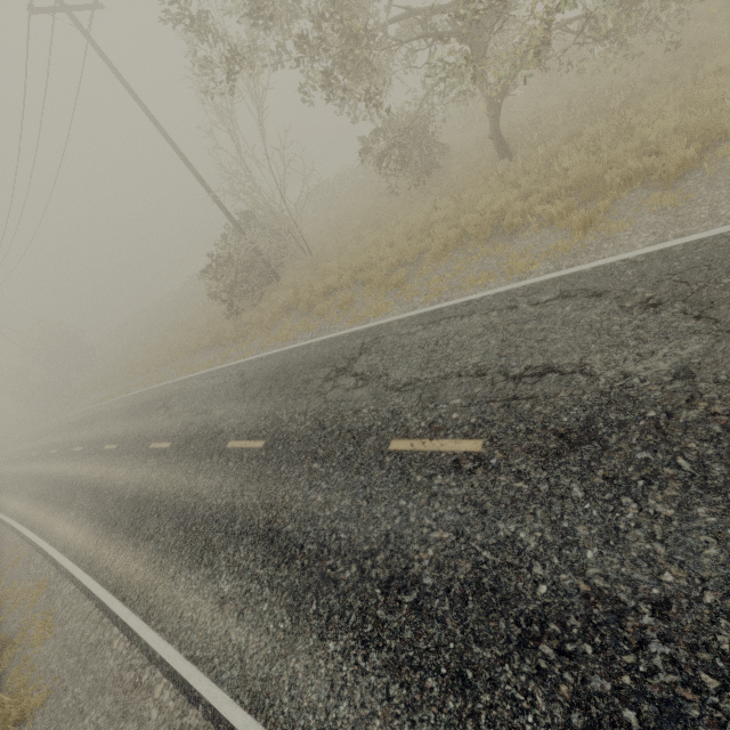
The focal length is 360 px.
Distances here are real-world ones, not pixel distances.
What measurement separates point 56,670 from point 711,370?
11.8 meters

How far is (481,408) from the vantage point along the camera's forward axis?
17.0ft

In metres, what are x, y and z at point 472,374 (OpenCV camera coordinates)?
(1.71, 0.15, 5.78)

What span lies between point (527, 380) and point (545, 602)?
2713 mm

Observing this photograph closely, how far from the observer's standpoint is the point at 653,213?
20.9 ft

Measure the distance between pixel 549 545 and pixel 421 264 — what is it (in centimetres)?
835

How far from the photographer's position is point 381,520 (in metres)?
4.87

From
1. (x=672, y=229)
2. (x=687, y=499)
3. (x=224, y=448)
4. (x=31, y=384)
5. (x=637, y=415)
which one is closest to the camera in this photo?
(x=687, y=499)

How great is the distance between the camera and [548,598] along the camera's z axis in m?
3.29

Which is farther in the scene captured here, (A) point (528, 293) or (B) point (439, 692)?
(A) point (528, 293)

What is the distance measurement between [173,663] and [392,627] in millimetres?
3802

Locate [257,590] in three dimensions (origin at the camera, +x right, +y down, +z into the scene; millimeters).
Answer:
(-1575, 3291, 5332)

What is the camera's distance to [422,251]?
36.8ft

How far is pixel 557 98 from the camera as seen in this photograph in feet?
42.5

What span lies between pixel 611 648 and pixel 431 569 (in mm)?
1692

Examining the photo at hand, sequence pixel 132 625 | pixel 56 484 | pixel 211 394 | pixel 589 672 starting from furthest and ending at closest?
pixel 56 484
pixel 211 394
pixel 132 625
pixel 589 672

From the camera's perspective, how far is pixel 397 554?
4410 mm

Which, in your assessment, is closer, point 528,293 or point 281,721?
point 281,721

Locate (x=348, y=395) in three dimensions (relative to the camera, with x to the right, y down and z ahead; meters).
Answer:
(-0.34, 0.61, 7.42)

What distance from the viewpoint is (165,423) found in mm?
12820

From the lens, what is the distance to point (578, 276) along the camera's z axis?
6086 millimetres
